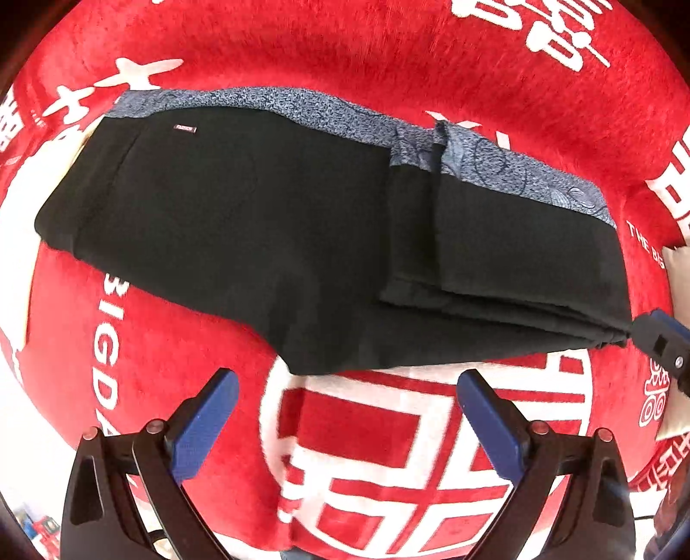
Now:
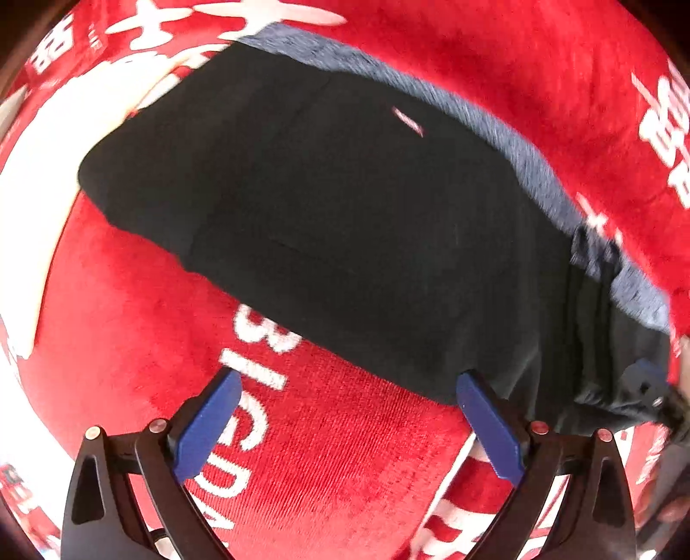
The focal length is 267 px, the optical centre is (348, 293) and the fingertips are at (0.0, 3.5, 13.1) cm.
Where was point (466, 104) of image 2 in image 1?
[229, 90]
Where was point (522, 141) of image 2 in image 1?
[284, 90]
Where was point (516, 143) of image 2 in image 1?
[275, 94]
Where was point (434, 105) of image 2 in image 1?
[209, 105]
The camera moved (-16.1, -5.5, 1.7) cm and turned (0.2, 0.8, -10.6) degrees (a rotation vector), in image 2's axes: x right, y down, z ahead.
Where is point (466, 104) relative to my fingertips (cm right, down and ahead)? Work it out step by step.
Match in image 1: (229, 90)
Lens distortion: too large to triangulate
Depth ≈ 14.7 cm
Right of the camera ≈ 8.8 cm
Down from the camera ≈ -14.1 cm
Offset = (right, down, depth) − fingertips = (8.8, -14.1, 14.7) − (0.0, 3.5, 13.1) = (8.8, -17.6, 1.6) cm
Would closing now pinch that exact spot? no
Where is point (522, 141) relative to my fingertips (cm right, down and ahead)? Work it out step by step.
Match in image 1: (284, 90)
Lens distortion: too large to triangulate
Depth ≈ 15.3 cm
Right of the camera ≈ 13.9 cm
Down from the camera ≈ -12.1 cm
Offset = (right, down, depth) − fingertips = (13.9, -12.1, 15.3) − (0.0, 3.5, 13.1) = (13.9, -15.6, 2.2) cm
Would closing now pinch that exact spot? no
